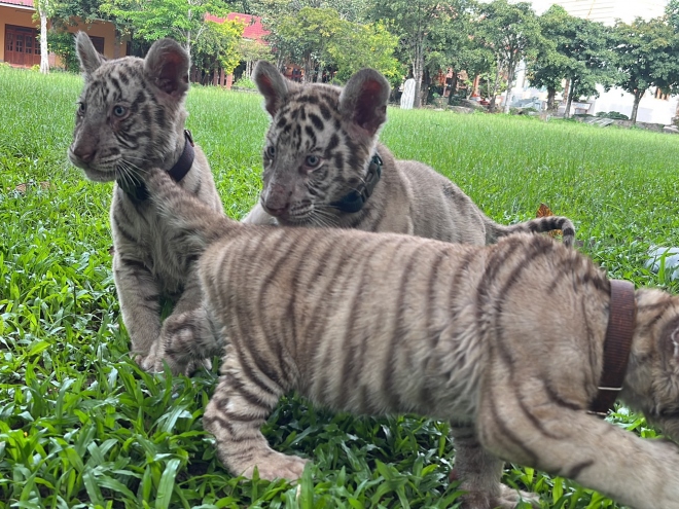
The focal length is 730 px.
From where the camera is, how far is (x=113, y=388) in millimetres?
3130

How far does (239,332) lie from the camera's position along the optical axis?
2.94 metres

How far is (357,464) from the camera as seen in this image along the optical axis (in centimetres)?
278

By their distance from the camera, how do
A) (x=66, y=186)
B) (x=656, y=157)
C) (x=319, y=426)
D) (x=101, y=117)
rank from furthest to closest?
(x=656, y=157) → (x=66, y=186) → (x=101, y=117) → (x=319, y=426)

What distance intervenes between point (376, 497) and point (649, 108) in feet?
186

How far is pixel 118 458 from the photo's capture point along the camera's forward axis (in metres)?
2.57

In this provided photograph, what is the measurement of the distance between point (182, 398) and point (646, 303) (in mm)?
1861

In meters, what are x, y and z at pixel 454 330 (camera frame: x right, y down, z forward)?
(0.41, 0.27, 2.58)

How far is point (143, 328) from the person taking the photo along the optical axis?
3699mm

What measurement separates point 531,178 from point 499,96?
41.2m

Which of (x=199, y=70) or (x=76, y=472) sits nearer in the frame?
(x=76, y=472)

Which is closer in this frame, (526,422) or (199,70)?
(526,422)

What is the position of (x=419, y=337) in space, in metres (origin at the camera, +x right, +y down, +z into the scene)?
(0.29, 0.30, 2.64)

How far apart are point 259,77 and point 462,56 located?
36.9 m

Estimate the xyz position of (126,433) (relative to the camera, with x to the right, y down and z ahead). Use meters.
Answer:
(-0.81, 0.68, 2.75)

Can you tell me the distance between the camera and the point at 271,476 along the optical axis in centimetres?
262

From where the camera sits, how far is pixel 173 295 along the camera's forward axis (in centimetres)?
424

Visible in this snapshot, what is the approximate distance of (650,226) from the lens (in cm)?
663

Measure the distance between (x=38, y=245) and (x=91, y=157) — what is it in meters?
1.03

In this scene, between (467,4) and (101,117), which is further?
(467,4)

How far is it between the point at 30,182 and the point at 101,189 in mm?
587

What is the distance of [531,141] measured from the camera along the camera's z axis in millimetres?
16181

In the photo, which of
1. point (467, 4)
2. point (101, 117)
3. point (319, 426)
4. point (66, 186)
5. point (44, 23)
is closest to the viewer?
point (319, 426)
